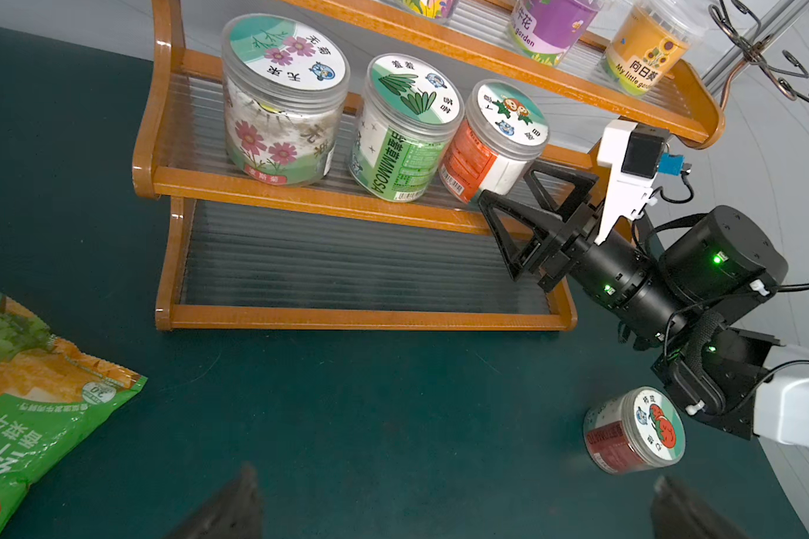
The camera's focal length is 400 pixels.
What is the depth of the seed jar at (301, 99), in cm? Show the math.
Real span ≈ 8.0 cm
Edges: (224, 99), (344, 99)
Span in pixels = 344 - 224 = 120 px
Distance from the camera = focal length × real span / span in pixels = 400 × 8.0 / 120 = 26.7 cm
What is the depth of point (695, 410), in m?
0.314
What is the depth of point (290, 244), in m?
0.464
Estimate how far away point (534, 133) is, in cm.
36.5
